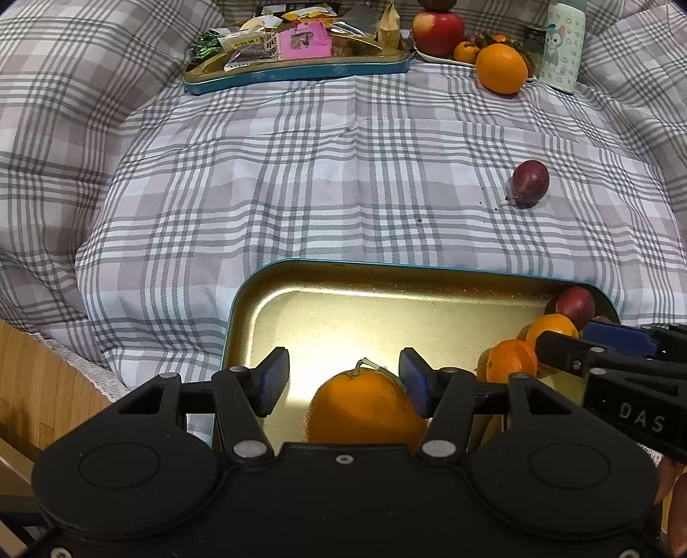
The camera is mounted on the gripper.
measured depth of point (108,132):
28.6 cm.
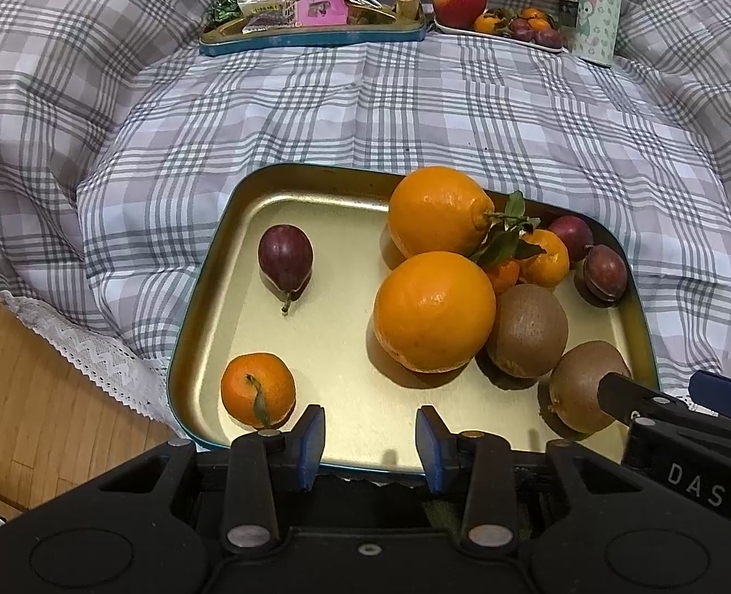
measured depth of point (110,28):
32.8 cm.
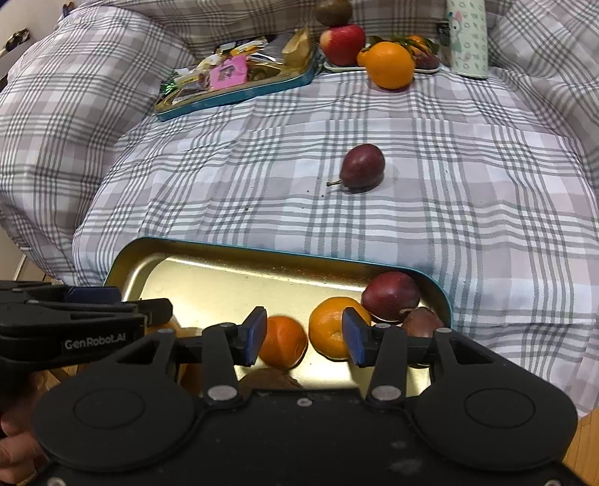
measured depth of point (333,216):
23.5 cm.
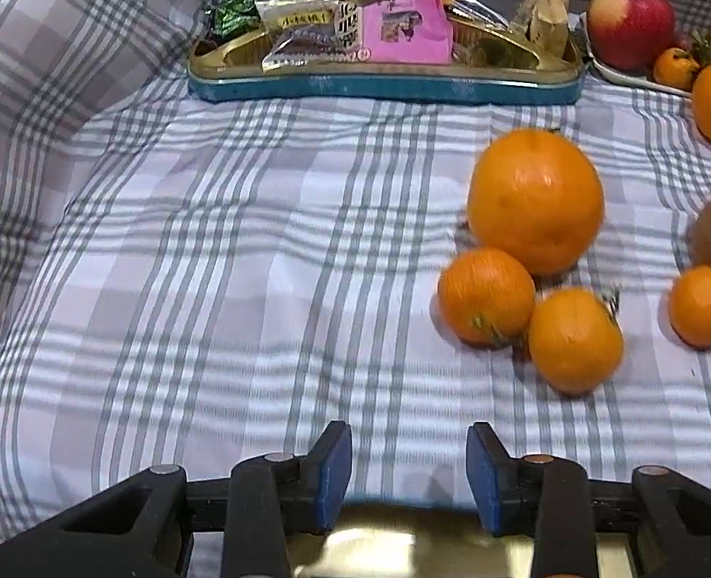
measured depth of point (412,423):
21.3 cm.
